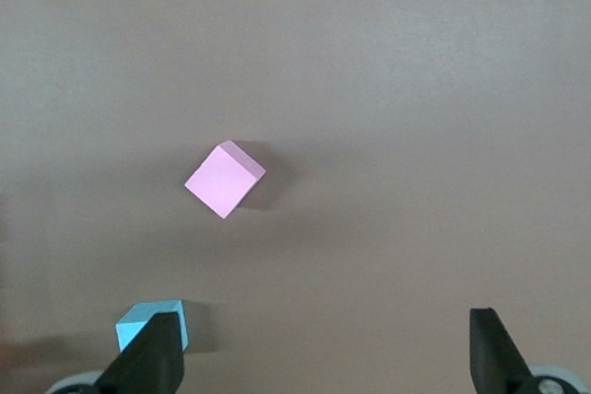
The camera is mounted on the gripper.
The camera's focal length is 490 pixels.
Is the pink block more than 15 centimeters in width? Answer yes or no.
No.
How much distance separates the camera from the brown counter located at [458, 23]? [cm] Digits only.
59.0
